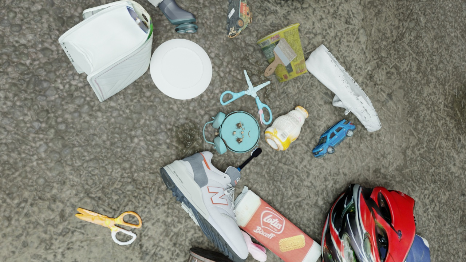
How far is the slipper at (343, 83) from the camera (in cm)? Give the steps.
Edge pixels: (311, 53), (375, 130)
Physical size parallel to the image plane ≈ 24.0 cm
Apparent size = √((375 − 311)² + (130 − 53)²) = 100 px
Focal length ≈ 330 px
Depth = focal length × physical size / apparent size = 330 × 24.0 / 100 = 79.2 cm
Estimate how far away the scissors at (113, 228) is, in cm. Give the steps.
Edge pixels: (76, 216), (141, 220)
Physical size parallel to the image plane ≈ 12.8 cm
Apparent size = √((141 − 76)² + (220 − 216)²) = 65 px
Depth = focal length × physical size / apparent size = 330 × 12.8 / 65 = 65.0 cm
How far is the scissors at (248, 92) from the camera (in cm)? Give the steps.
Edge pixels: (220, 94), (272, 119)
Physical size parallel to the image plane ≈ 13.0 cm
Apparent size = √((272 − 220)² + (119 − 94)²) = 58 px
Depth = focal length × physical size / apparent size = 330 × 13.0 / 58 = 74.0 cm
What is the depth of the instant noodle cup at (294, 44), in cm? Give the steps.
Edge pixels: (277, 30), (296, 76)
Physical size parallel to the image plane ≈ 11.3 cm
Apparent size = √((296 − 277)² + (76 − 30)²) = 50 px
Depth = focal length × physical size / apparent size = 330 × 11.3 / 50 = 74.6 cm
